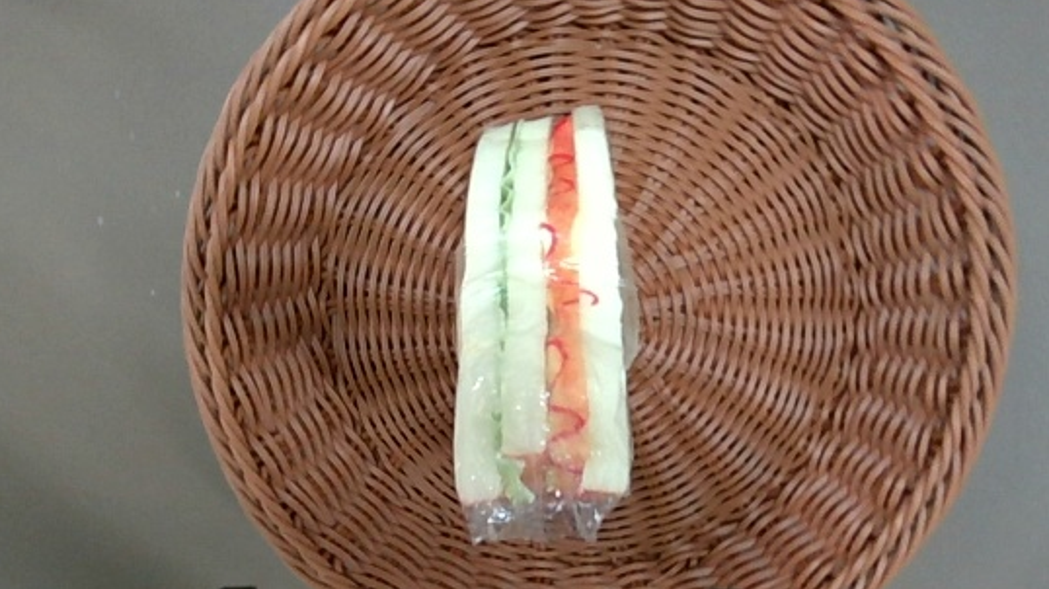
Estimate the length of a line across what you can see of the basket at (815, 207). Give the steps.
Actual span ≈ 28.9 cm
Edges: (184, 288), (1012, 288)
Apparent span = 1012 - 184 = 828 px
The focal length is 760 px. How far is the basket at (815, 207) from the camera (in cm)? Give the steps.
Distance from the camera = focal length × actual span / apparent span = 760 × 28.9 / 828 = 26.5 cm
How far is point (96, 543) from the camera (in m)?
0.345
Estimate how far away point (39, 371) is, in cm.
33.0
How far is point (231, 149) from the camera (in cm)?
25.8
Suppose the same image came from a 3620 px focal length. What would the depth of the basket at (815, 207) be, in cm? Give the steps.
Distance from the camera = focal length × actual span / apparent span = 3620 × 28.9 / 828 = 126.4 cm
